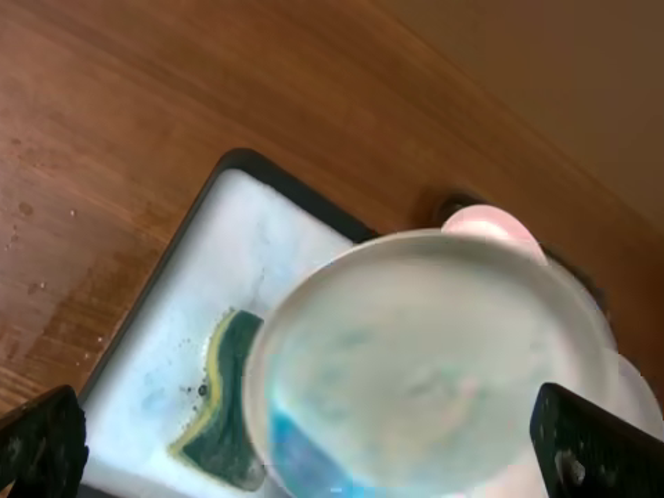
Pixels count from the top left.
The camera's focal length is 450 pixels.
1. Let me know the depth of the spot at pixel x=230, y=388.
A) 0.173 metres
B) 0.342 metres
B) 0.342 metres
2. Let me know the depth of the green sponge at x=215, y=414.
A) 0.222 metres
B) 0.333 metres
B) 0.333 metres
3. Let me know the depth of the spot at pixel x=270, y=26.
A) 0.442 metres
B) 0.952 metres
A) 0.442 metres
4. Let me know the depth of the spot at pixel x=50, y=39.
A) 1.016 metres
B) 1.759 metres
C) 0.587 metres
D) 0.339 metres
D) 0.339 metres
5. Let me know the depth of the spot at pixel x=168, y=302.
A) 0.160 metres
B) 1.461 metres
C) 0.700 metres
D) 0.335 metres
D) 0.335 metres
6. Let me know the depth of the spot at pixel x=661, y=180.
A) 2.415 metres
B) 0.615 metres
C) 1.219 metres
B) 0.615 metres
